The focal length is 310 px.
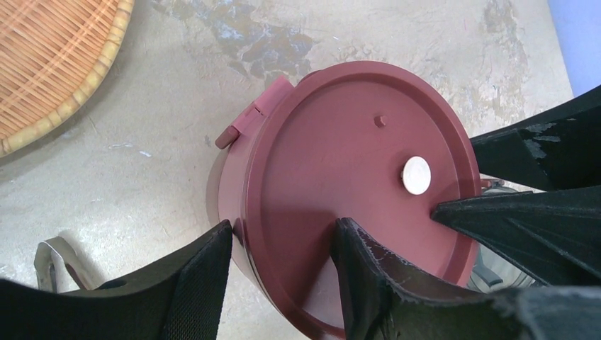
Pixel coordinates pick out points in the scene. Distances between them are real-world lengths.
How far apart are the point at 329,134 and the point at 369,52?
0.255 m

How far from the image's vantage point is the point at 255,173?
0.421ft

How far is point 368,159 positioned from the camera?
0.529 feet

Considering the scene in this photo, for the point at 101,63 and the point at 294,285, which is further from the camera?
the point at 101,63

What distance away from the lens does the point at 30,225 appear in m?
0.228

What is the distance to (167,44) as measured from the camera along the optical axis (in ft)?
0.898

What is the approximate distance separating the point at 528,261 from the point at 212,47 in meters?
0.295

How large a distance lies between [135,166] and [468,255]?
0.846ft

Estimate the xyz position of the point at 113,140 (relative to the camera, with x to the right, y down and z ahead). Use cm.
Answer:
(-15.9, -2.6, 25.3)

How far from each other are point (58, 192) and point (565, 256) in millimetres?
331

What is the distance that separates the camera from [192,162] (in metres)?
0.278

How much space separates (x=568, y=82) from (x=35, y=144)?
2.516ft

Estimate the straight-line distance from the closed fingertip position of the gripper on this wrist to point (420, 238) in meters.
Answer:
0.078

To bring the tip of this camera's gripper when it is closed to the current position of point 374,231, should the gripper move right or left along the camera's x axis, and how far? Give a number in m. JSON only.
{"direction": "right", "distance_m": 0.044}

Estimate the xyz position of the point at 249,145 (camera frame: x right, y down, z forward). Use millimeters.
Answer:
(-26, -12, 144)

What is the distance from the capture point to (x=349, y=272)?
0.102 metres

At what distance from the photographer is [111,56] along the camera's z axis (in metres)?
0.232

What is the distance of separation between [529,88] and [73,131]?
61.8 cm

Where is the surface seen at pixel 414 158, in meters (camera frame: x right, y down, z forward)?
(0.061, -0.007, 0.168)

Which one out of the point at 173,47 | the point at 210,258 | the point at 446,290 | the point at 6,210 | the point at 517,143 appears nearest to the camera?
the point at 446,290

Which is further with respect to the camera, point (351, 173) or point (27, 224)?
point (27, 224)

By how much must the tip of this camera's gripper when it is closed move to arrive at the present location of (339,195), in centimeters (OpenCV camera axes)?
(2.5, -1.2, 0.4)

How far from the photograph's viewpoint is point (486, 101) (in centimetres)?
45.1

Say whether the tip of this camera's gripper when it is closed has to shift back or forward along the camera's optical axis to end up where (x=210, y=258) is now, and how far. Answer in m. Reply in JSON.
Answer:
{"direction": "back", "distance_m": 0.057}

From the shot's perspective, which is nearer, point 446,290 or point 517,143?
point 446,290

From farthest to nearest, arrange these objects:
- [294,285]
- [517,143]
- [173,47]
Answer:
[173,47]
[517,143]
[294,285]

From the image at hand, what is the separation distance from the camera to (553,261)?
0.155m
